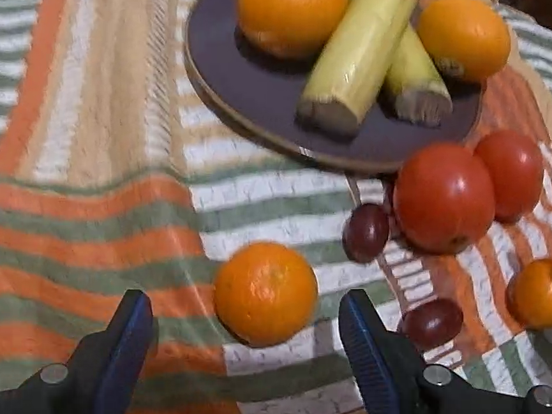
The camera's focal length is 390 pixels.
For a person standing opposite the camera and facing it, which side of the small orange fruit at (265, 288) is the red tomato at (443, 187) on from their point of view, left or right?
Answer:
left
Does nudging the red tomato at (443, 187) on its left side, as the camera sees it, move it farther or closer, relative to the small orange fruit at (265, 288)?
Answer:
farther
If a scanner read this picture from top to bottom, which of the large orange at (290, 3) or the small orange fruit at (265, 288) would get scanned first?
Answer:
the large orange
